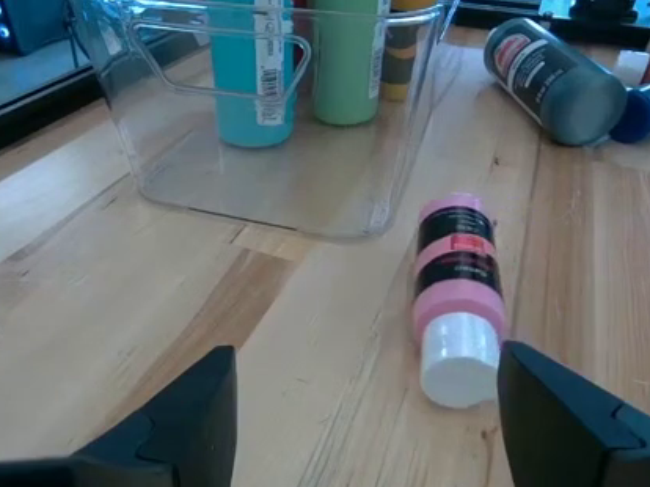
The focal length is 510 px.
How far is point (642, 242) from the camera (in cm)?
26.2
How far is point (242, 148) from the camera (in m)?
0.243
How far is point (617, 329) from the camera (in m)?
0.214
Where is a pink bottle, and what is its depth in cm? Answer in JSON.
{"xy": [457, 283], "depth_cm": 18.9}
